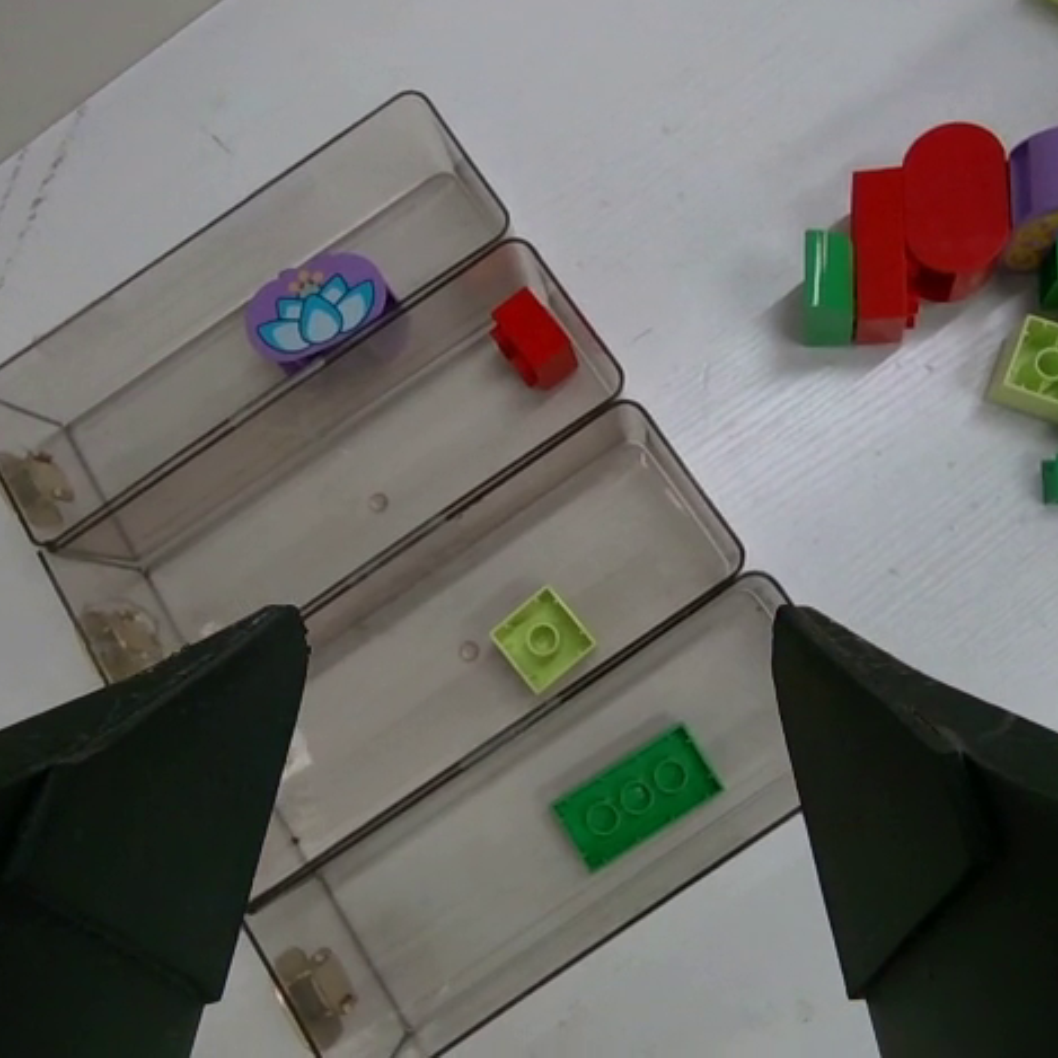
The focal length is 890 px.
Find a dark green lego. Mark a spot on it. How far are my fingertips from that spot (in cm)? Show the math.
Where the fingertips would meet: at (531, 625), depth ≈ 14.9 cm
Dark green lego: at (666, 777), depth ≈ 35.6 cm
Ahead = object depth - fingertip depth = 35.6 - 14.9 = 20.7 cm
Right of the fingertips ≈ 4.6 cm
Down from the fingertips ≈ 8.4 cm
Straight-line distance = √(ahead² + right² + down²) = √(20.7² + 4.6² + 8.4²) = 22.8 cm
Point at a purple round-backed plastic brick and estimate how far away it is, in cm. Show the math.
Location: (321, 267)
Edges: (251, 339), (380, 274)
Apparent span = √((380 - 251)² + (339 - 274)²) = 144 px
Real span ≈ 6.2 cm
Distance from the camera = focal length × real span / apparent span = 890 × 6.2 / 144 = 38.3 cm
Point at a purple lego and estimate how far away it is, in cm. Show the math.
Location: (1047, 188)
Edges: (1043, 258), (1052, 129)
Apparent span = √((1052 - 1043)² + (258 - 129)²) = 129 px
Real span ≈ 5.0 cm
Distance from the camera = focal length × real span / apparent span = 890 × 5.0 / 129 = 34.5 cm
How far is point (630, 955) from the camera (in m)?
0.356
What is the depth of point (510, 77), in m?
0.416
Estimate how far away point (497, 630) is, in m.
0.354
